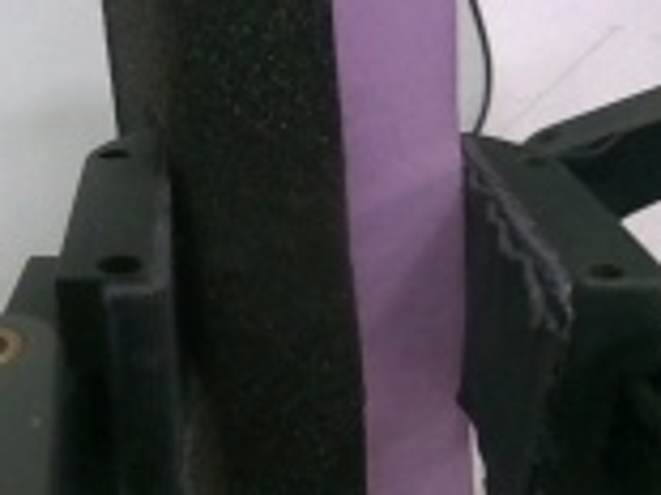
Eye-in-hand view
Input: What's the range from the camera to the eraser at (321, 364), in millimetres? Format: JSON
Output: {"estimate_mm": 103}
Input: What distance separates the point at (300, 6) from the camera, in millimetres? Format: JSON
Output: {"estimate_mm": 96}
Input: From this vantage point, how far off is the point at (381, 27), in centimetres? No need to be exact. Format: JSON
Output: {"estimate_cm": 10}
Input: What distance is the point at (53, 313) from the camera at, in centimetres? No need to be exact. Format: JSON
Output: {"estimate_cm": 8}
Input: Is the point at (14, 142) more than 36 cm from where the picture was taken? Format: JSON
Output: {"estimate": false}
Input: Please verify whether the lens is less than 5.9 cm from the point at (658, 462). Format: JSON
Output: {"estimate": false}
